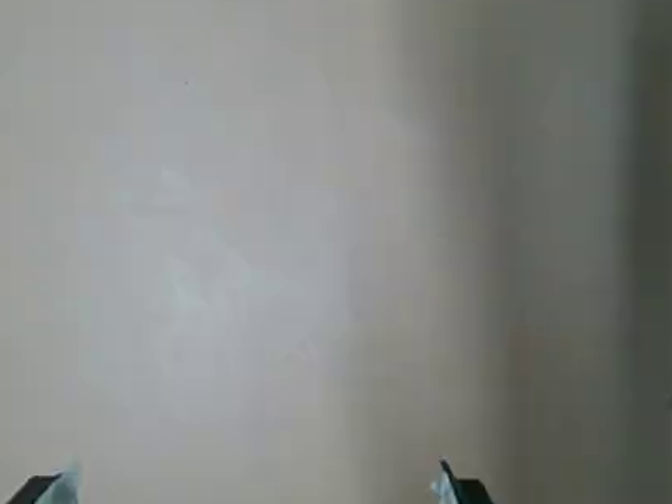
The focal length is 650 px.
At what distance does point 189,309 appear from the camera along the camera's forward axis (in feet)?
1.899

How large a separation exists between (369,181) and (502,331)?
0.181 m

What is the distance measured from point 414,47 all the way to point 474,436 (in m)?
0.353

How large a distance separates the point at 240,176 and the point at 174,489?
0.320m

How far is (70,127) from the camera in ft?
1.766

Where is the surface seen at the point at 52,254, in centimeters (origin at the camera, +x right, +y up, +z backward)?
(-25.5, -0.2, -56.5)

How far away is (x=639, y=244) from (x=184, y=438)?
1.467ft

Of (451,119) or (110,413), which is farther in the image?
(110,413)

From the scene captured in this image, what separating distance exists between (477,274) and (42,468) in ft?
1.513

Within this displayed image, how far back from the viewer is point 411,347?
23.20 inches

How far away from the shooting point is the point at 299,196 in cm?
55.5

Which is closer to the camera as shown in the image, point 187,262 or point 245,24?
point 245,24

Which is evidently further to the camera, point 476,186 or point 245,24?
point 476,186

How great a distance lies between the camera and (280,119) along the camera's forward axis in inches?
21.22

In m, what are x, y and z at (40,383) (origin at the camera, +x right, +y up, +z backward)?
(-0.282, -0.125, -0.595)

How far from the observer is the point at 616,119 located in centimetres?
54.2

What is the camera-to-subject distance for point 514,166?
1.806 feet

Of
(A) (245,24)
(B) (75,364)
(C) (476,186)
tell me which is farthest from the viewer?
(B) (75,364)

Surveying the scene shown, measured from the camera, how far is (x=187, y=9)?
51.8 cm

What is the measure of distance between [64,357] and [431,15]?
44.1 centimetres

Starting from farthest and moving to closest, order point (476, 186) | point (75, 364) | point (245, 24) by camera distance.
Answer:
point (75, 364)
point (476, 186)
point (245, 24)

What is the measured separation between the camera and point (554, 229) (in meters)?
0.564

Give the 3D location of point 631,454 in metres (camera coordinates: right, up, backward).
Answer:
(0.277, -0.191, -0.616)
